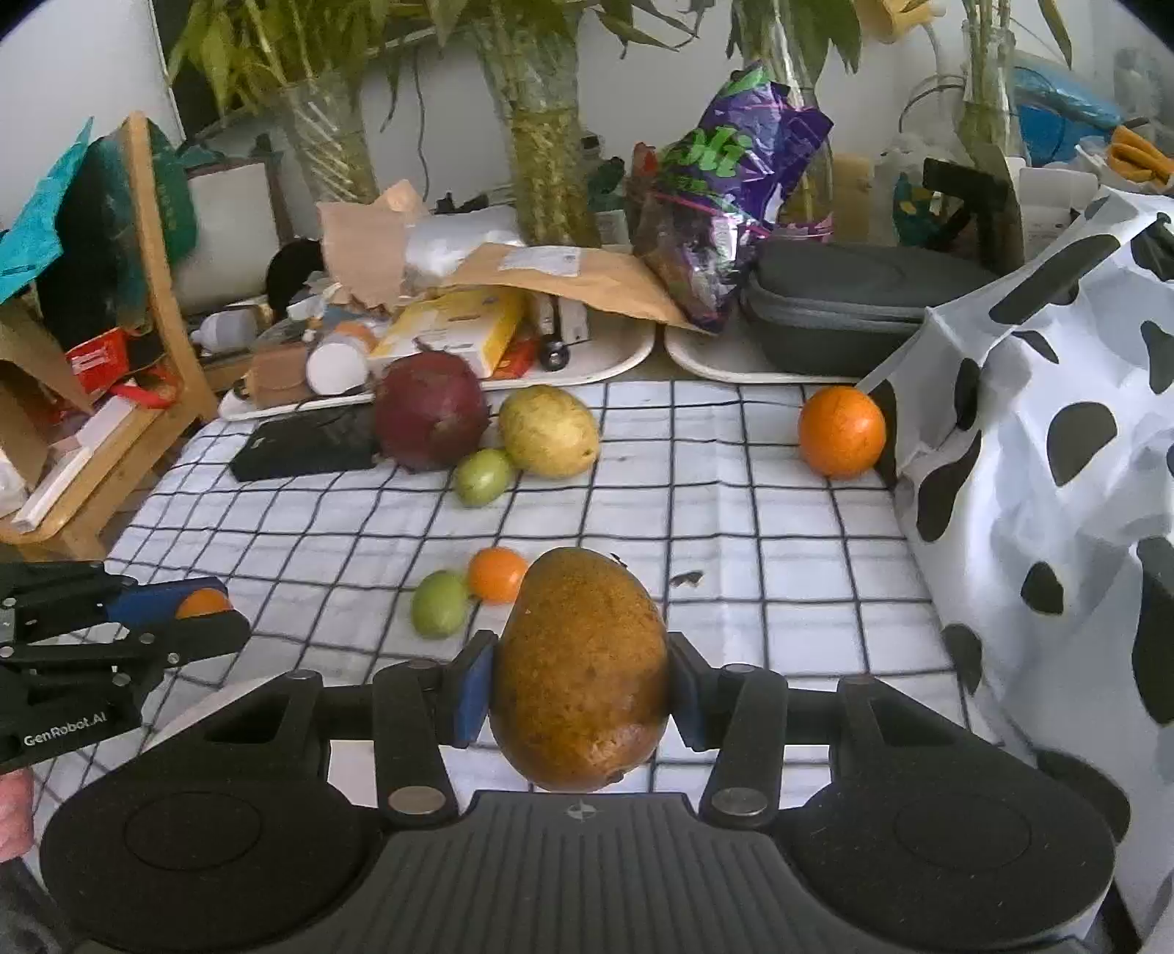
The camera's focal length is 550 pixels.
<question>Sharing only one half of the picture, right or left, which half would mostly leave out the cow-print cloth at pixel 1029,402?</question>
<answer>left</answer>
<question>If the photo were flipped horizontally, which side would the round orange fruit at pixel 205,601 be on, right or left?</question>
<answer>right</answer>
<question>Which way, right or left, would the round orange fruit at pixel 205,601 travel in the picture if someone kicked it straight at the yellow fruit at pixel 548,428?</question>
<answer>right</answer>
